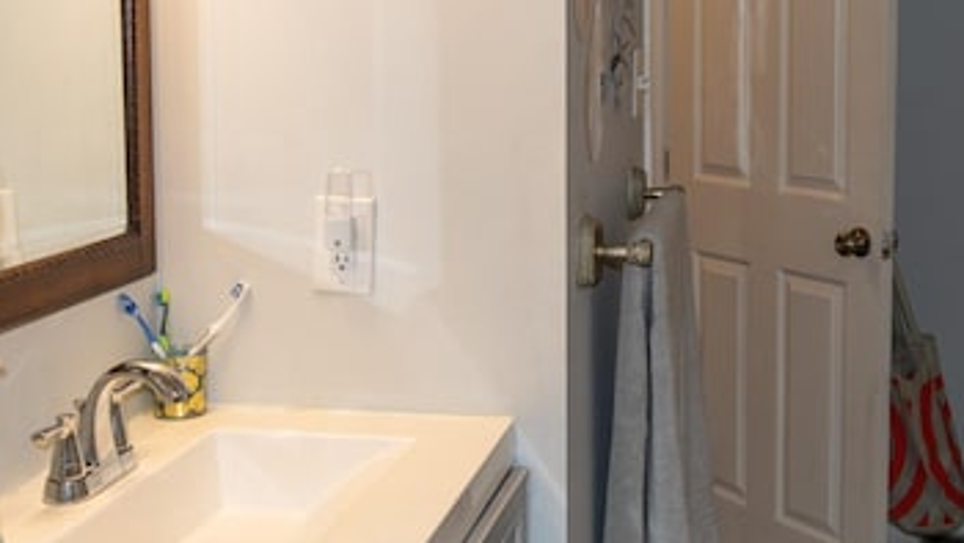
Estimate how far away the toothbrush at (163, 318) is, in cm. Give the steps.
Edges: (161, 286), (167, 349)
Actual size across the line of sight ≈ 8.3 cm
Size in pixels = √((167 − 161)² + (349 − 286)²) = 63 px
Focal length ≈ 1260 px
Distance from the camera = focal length × actual size / size in pixels = 1260 × 8.3 / 63 = 166.0 cm
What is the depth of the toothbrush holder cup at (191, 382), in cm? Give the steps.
Edges: (182, 352), (182, 419)
Actual size across the line of sight ≈ 8.6 cm
Size in pixels = 419 − 352 = 67 px
Distance from the camera = focal length × actual size / size in pixels = 1260 × 8.6 / 67 = 161.7 cm
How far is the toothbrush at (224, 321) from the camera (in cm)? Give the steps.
Edges: (247, 281), (196, 355)
Actual size across the line of sight ≈ 12.0 cm
Size in pixels = √((247 − 196)² + (355 − 281)²) = 90 px
Distance from the camera = focal length × actual size / size in pixels = 1260 × 12.0 / 90 = 168.0 cm
